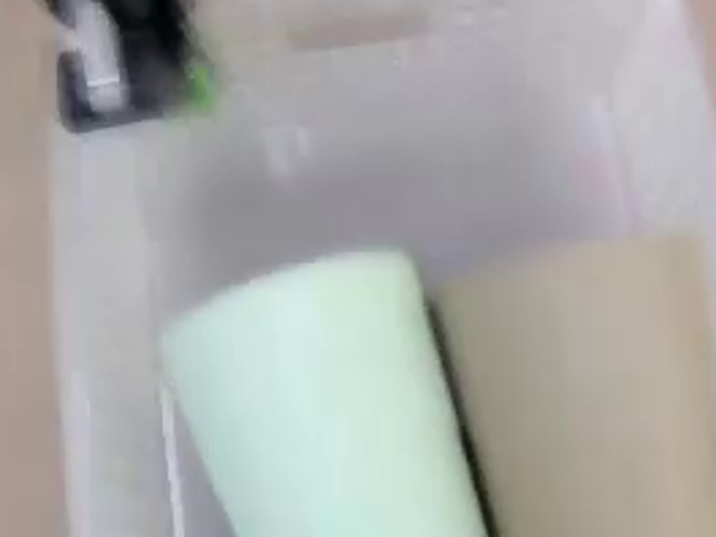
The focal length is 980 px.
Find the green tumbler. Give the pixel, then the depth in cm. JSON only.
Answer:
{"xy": [343, 524], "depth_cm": 25.3}

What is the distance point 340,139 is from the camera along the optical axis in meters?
0.39

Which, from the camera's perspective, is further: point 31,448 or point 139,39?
point 31,448

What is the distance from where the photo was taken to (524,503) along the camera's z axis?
10.44 inches

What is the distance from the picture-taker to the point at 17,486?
362mm

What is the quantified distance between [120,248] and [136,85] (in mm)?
109

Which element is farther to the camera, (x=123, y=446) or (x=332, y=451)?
(x=123, y=446)

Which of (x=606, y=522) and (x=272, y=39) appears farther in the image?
(x=272, y=39)

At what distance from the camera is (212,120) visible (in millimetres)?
398

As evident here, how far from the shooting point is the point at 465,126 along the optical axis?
1.254 ft

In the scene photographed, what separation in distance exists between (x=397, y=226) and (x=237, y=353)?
12.4 centimetres

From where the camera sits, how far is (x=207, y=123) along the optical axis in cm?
39.8

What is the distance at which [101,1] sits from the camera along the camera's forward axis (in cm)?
26.8

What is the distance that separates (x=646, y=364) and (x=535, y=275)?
3.9 cm

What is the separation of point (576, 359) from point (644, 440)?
0.03 m

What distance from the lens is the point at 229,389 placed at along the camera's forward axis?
0.871 ft

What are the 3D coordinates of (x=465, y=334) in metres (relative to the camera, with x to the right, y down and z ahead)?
(0.031, 0.019, 0.281)

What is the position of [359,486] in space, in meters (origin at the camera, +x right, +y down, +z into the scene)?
(0.000, 0.057, 0.256)
